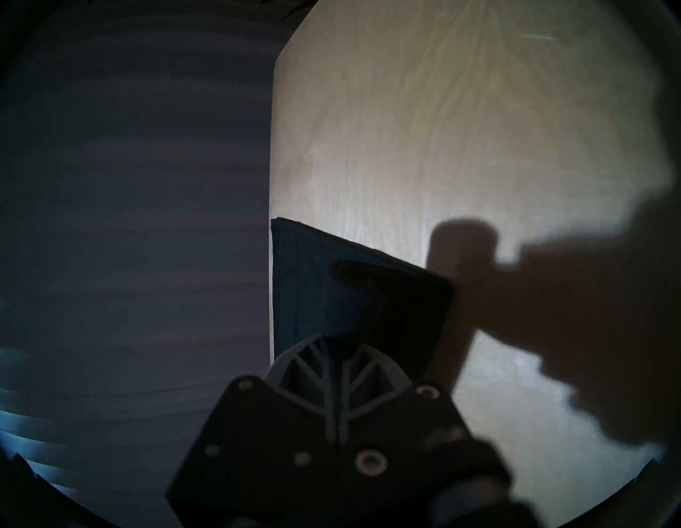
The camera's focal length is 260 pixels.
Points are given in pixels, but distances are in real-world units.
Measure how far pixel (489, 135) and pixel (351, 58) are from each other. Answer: roughly 16.2 centimetres
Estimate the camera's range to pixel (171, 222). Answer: Approximately 87.0 centimetres.
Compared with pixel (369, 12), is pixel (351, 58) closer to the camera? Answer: No.
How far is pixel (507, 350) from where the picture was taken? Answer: 10.7 centimetres.
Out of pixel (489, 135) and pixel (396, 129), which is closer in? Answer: Pixel (489, 135), it seems.
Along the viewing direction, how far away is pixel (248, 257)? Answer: The depth is 103.2 centimetres.
